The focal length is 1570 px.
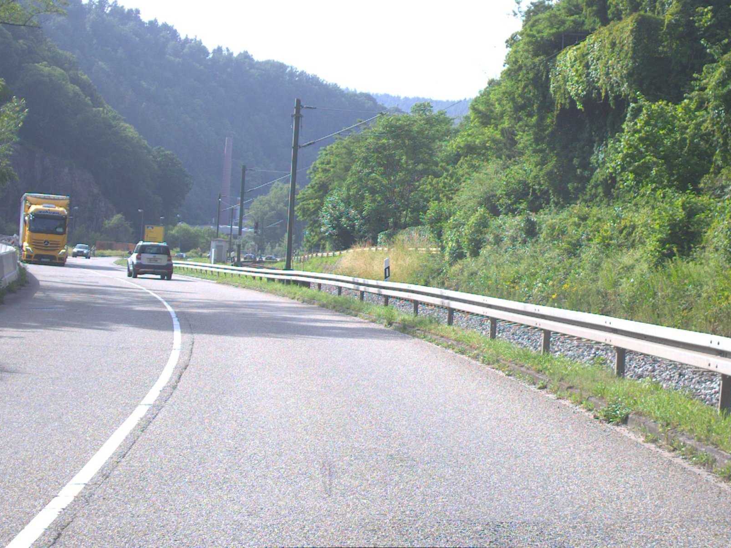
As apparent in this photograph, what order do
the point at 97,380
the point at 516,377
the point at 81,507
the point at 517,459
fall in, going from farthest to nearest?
the point at 516,377, the point at 97,380, the point at 517,459, the point at 81,507

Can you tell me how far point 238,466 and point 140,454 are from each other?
867 millimetres

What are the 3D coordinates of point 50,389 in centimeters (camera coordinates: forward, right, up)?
(1637, -328, -120)

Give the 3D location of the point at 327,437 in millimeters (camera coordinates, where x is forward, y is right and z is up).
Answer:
(12740, -306, -1325)

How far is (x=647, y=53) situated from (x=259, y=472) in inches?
1611

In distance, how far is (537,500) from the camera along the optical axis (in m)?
9.69

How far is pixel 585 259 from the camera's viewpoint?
4529 cm

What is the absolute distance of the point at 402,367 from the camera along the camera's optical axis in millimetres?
20344

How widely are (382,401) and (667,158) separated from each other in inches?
1188

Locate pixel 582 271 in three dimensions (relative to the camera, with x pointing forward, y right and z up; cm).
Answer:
(4475, 620, 9)

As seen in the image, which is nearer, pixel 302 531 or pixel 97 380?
pixel 302 531

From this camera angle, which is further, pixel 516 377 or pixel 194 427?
pixel 516 377

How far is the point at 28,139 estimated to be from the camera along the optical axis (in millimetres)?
56321

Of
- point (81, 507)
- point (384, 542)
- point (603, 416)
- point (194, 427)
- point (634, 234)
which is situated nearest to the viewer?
point (384, 542)

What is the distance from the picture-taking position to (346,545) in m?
8.02

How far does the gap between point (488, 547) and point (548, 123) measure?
5765 cm

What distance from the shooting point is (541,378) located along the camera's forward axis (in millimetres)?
18314

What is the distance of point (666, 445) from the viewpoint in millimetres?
12414

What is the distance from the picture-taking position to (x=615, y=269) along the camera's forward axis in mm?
39081

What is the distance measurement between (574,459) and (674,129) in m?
34.8

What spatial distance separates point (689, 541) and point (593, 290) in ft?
110

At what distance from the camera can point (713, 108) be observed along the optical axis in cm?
4800

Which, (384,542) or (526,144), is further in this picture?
(526,144)
